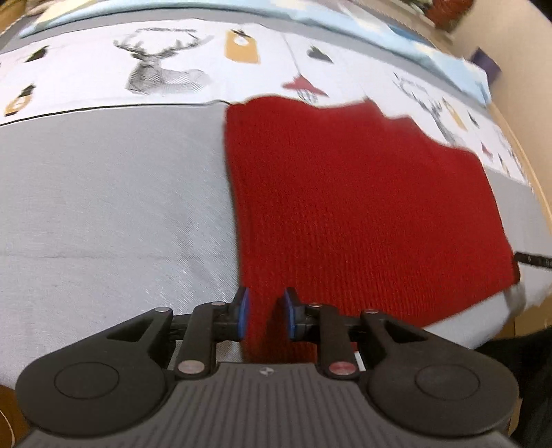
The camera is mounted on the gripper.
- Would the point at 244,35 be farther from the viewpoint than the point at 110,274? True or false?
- True.
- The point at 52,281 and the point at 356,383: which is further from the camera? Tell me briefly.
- The point at 52,281, by depth.
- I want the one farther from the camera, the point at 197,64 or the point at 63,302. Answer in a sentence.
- My answer is the point at 197,64.
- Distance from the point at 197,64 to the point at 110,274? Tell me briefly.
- Around 31.4cm.
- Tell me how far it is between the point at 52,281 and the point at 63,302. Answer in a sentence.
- I get 2.2cm.
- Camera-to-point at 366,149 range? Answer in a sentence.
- I'd say 28.0cm.
